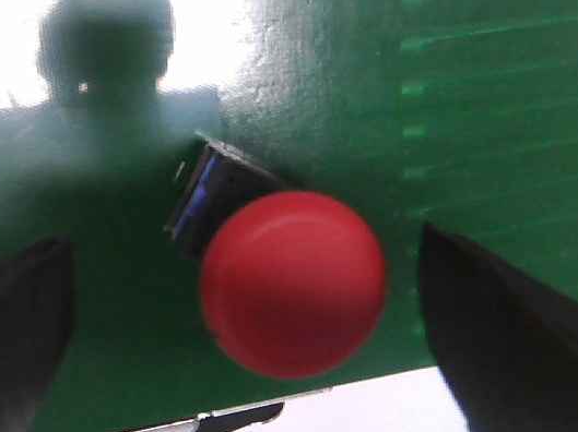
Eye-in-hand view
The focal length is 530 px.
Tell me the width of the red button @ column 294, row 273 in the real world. ~4.4cm
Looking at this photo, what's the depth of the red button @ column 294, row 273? ~12.3cm
